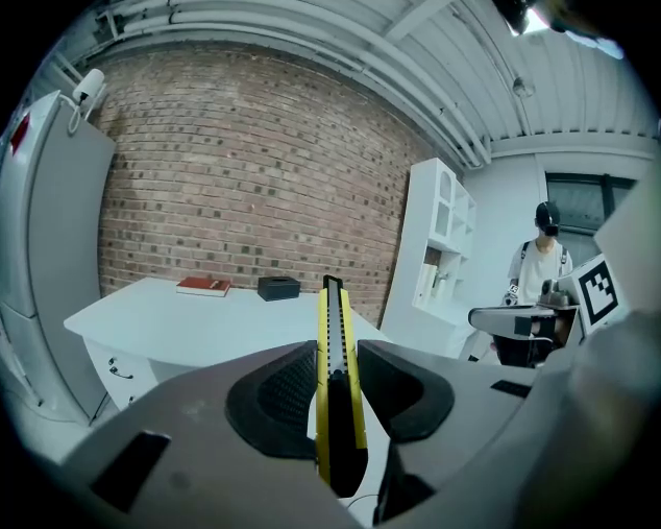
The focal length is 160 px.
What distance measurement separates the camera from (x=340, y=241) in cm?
107.2

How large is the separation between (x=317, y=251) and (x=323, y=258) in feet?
0.204

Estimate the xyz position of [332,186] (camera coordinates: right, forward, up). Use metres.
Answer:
(0.009, 0.969, 0.513)

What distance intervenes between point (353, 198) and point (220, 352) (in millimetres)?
1102

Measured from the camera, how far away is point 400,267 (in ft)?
3.979

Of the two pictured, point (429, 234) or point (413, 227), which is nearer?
point (429, 234)

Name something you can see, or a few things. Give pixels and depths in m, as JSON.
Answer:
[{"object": "yellow utility knife", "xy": [333, 312], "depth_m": 0.123}]

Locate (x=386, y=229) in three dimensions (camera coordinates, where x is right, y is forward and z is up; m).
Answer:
(0.457, 1.233, 0.292)

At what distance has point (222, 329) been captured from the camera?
0.454 metres

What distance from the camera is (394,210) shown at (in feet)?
4.069

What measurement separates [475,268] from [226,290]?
2272 mm

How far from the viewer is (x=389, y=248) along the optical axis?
128.7 centimetres

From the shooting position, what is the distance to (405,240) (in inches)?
47.24

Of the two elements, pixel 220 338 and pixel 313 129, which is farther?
pixel 313 129

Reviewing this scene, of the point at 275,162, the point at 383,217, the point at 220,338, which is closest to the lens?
the point at 220,338

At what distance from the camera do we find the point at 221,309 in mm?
568

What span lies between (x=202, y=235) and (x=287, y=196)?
517 millimetres

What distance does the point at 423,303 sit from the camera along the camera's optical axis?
3.604ft
